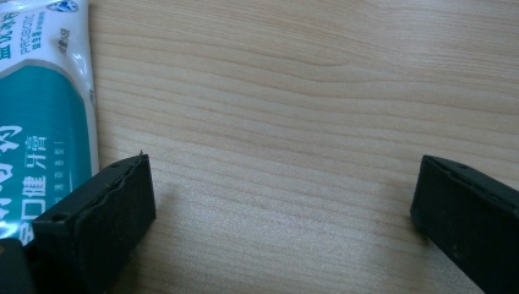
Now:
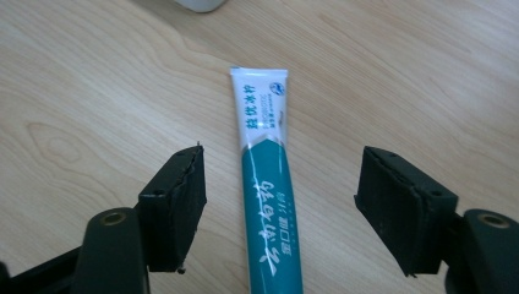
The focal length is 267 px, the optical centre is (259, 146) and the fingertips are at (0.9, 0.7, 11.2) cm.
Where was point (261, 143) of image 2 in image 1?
[12, 73]
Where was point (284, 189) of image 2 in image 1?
[48, 129]
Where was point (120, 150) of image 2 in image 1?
out of view
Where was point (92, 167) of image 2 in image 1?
out of view
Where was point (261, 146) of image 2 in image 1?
[12, 77]
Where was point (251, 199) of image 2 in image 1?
out of view
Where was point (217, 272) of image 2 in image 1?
out of view
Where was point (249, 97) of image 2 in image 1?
[5, 24]
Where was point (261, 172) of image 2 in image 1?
[1, 114]
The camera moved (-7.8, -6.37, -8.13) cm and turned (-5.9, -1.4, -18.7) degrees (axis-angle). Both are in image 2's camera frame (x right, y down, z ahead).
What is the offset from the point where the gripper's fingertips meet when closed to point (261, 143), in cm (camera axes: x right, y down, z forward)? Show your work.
Same point in image 1: (12, 73)
Lens distortion: small
With the camera's turn undone = (12, 73) rotated by (5.9, 1.4, 18.7) degrees = (54, -33)
Parallax in x = 54 - 261 = -207 px
Pixels from centre = 54 - 259 = -205 px
Depth = (focal length * move right - pixels from centre * move ahead) / parallax = (267 * (-7.8) - (-205) * (-8.13)) / (-207) = (-2082.6 - 1666.65) / (-207) = -3749.25 / (-207) = 18.1 cm
Right of the camera = (x - centre x) * depth / focal length = (261 - 259) * 18.1 / 267 = 0.1 cm
Down from the camera = (y - centre y) * depth / focal length = (143 - 146) * 18.1 / 267 = -0.2 cm
Offset = (right, down, depth) - fingertips = (0.1, -0.2, 18.1) - (0.9, 0.7, 11.2) = (-0.8, -0.9, 6.9) cm
Between the fingers? no
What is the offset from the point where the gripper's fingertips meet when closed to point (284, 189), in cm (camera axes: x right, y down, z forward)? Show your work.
Same point in image 1: (48, 129)
Lens distortion: small
With the camera's turn undone = (48, 129) rotated by (5.9, 1.4, 18.7) degrees = (74, 36)
Parallax in x = 74 - 284 = -210 px
Pixels from centre = 74 - 259 = -185 px
Depth = (focal length * move right - pixels from centre * move ahead) / parallax = (267 * (-7.8) - (-185) * (-8.13)) / (-210) = (-2082.6 - 1504.05) / (-210) = -3586.65 / (-210) = 17.1 cm
Right of the camera = (x - centre x) * depth / focal length = (284 - 259) * 17.1 / 267 = 1.6 cm
Down from the camera = (y - centre y) * depth / focal length = (189 - 146) * 17.1 / 267 = 2.8 cm
Offset = (right, down, depth) - fingertips = (1.6, 2.8, 17.1) - (0.9, 0.7, 11.2) = (0.7, 2.1, 5.9) cm
Between the fingers? no
